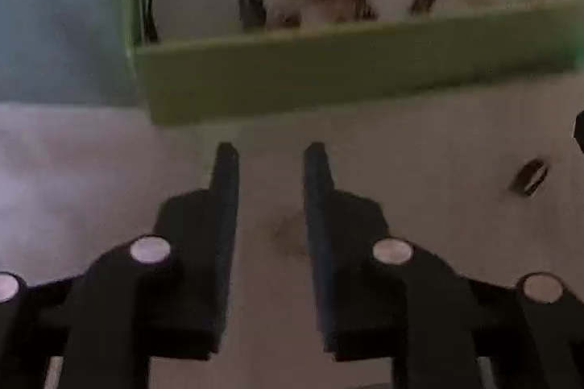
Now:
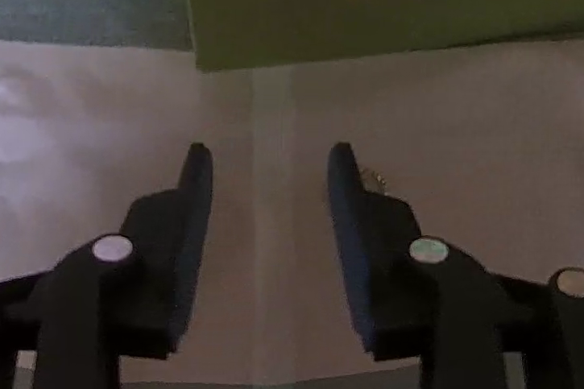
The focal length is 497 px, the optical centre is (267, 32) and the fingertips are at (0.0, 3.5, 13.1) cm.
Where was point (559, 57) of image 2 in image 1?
[492, 99]
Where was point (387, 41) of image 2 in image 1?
[322, 95]
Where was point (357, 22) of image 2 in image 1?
[288, 82]
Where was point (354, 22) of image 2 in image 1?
[285, 82]
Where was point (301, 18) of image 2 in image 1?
[236, 82]
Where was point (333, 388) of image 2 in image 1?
out of view
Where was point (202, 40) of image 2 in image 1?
[154, 103]
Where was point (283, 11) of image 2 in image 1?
[218, 77]
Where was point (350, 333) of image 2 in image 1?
[313, 340]
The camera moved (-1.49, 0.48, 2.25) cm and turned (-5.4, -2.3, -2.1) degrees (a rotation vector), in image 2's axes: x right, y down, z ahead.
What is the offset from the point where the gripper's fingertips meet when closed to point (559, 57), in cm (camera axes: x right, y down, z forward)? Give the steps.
In image 1: (492, 99)
Lens distortion: too large to triangulate
Depth by eye ≈ 20.3 cm
Right of the camera ≈ 13.6 cm
Down from the camera ≈ 1.2 cm
From the fingertips = (right, down, depth) - fingertips = (13.6, 1.2, 20.3) - (0.0, 3.5, 13.1) = (13.6, -2.3, 7.2) cm
If I closed now, would that point be between the fingertips? no
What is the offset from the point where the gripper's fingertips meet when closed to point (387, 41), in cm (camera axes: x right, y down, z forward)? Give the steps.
In image 1: (322, 95)
Lens distortion: small
Corrected for the turn = (322, 95) rotated by (5.4, 2.3, 2.1) degrees = (340, 50)
Disparity in x = 340 - 387 = -47 px
Pixels from centre = 340 - 267 = 73 px
Depth = (focal length × move right - pixels from centre × move ahead) / disparity = (497 × (-1.49) - 73 × 2.25) / (-47) = (-740.53 - 164.25) / (-47) = -904.78 / (-47) = 19.3 cm
Right of the camera = (x - centre x) × depth / focal length = (387 - 267) × 19.3 / 497 = 4.7 cm
Down from the camera = (y - centre y) × depth / focal length = (41 - 32) × 19.3 / 497 = 0.3 cm
From the fingertips = (right, down, depth) - fingertips = (4.7, 0.3, 19.3) - (0.0, 3.5, 13.1) = (4.7, -3.2, 6.2) cm
If I closed now, would that point be between the fingertips? no
